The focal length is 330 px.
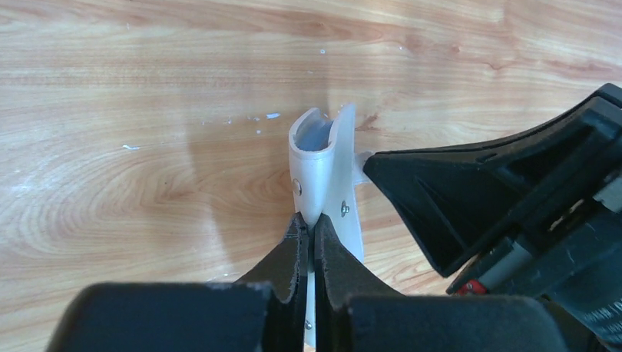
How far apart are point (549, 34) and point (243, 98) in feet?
1.143

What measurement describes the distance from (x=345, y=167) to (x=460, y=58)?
192 mm

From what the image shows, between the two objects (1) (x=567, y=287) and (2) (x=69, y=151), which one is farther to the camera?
(2) (x=69, y=151)

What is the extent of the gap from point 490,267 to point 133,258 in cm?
17.3

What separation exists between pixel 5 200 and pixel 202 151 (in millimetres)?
86

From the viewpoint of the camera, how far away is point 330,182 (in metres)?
0.137

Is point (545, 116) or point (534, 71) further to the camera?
point (545, 116)

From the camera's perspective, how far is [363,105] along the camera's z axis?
235mm

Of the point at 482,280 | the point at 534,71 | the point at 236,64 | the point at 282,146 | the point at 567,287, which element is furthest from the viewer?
the point at 534,71

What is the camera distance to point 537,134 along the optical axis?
0.442ft

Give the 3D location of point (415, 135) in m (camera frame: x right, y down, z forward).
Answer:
(0.084, -0.032, 0.266)

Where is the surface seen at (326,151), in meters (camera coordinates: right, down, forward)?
(0.006, -0.009, 0.123)

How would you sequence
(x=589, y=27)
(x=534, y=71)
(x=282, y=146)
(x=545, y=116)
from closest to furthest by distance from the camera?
(x=282, y=146)
(x=534, y=71)
(x=545, y=116)
(x=589, y=27)

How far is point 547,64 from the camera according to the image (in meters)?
0.354

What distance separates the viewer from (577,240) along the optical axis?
10.9cm

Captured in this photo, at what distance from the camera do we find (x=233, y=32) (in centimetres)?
18.4

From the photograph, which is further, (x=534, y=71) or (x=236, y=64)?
(x=534, y=71)

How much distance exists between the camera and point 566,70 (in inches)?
14.84

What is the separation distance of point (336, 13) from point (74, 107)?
0.158 m

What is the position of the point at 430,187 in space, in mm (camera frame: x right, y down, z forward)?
(62, 6, 172)

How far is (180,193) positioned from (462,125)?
0.242 meters

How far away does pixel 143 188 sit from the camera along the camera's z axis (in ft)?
0.560

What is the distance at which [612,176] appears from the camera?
0.104 metres
